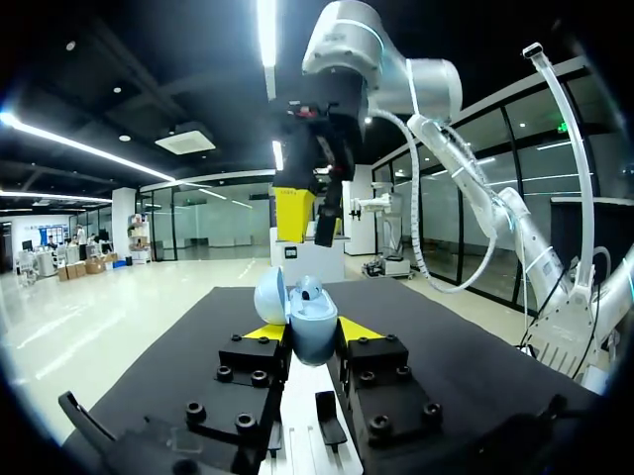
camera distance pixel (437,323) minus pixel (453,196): -2.22 m
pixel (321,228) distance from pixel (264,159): 5.31 m
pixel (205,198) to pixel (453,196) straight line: 5.52 m
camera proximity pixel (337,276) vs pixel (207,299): Pixel (207,299)
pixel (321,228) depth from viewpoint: 0.23 m
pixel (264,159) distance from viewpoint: 4.92 m
